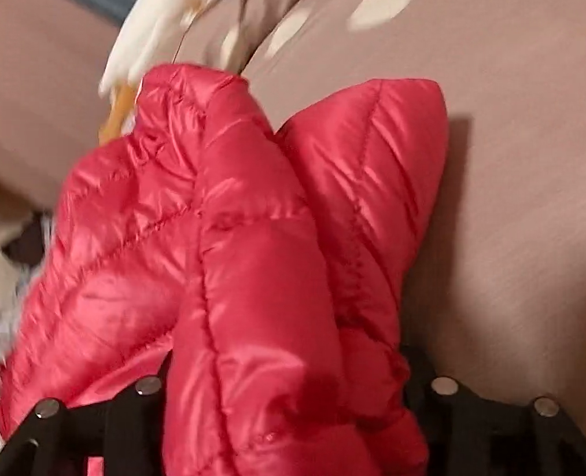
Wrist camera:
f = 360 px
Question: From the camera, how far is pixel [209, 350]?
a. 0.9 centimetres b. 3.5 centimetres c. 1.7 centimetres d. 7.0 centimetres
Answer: d

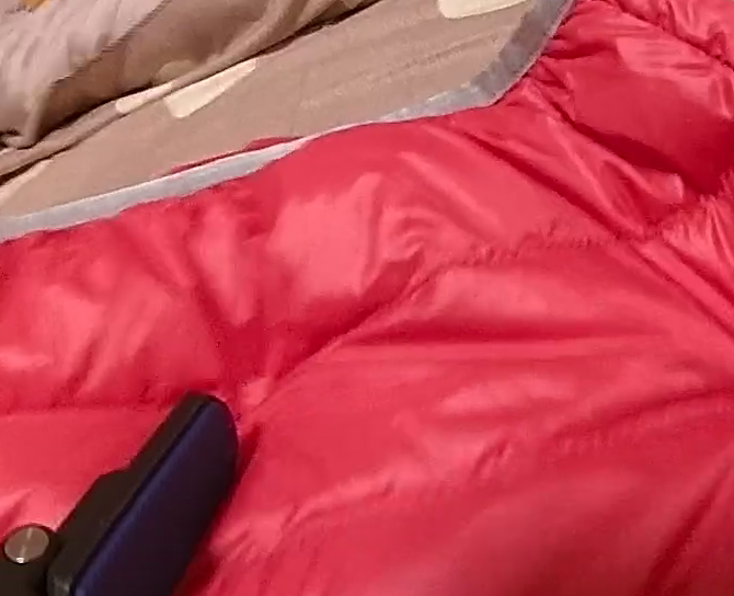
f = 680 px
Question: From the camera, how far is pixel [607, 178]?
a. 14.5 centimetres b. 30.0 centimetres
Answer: a

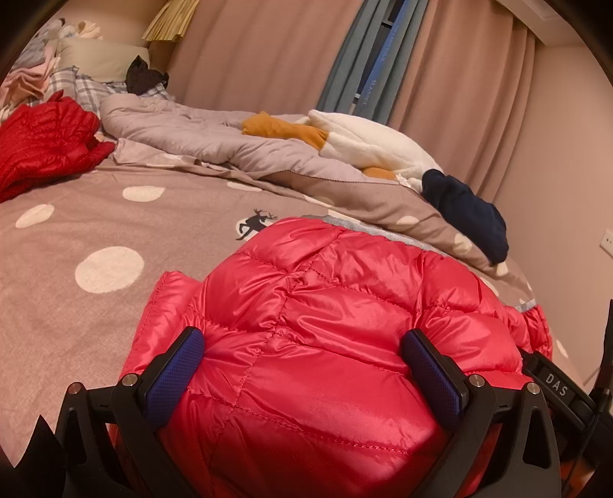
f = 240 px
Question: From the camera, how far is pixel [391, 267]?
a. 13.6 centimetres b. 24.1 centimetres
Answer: a

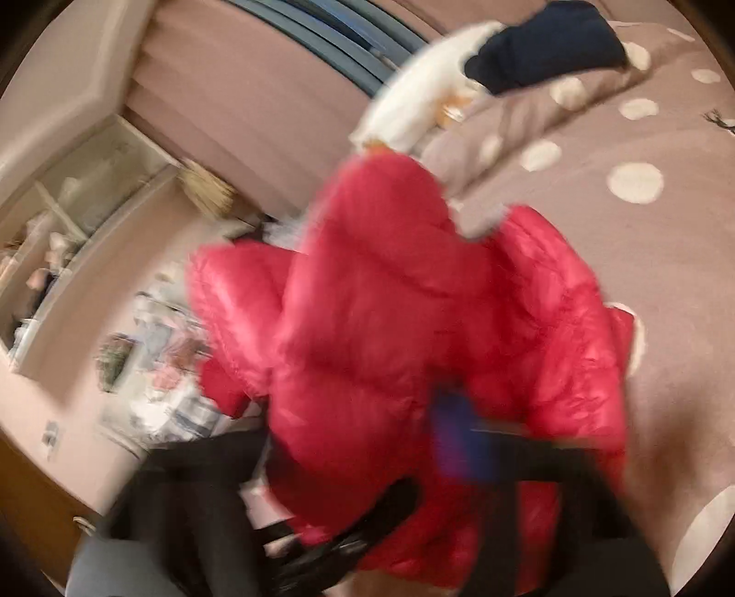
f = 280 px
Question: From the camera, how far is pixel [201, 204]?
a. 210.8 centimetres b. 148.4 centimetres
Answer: b

